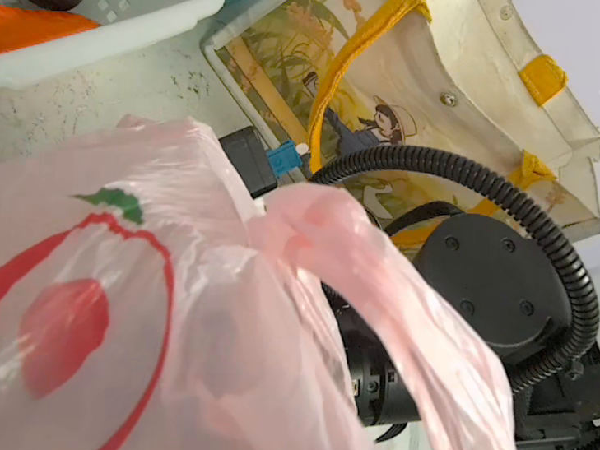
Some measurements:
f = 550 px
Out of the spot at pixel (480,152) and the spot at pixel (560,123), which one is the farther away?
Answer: The spot at pixel (560,123).
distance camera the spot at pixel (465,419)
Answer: 4.1 inches.
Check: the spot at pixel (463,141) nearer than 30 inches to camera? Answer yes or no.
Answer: Yes.
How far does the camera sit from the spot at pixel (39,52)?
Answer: 10.8 inches.
